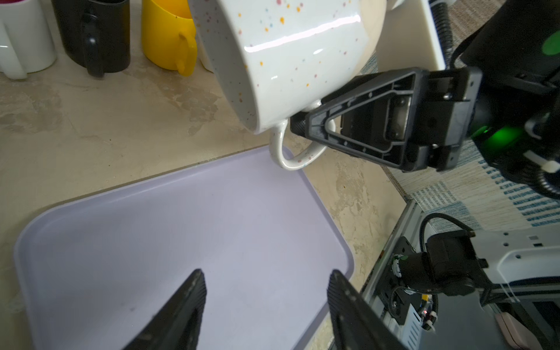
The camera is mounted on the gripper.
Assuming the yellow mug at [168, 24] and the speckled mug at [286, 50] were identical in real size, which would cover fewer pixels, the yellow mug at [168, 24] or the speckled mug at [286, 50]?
The yellow mug

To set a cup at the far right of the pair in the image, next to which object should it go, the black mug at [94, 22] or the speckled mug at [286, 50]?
The speckled mug

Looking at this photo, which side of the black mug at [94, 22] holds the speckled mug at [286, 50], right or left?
Right

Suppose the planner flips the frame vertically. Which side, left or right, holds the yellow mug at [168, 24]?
Left

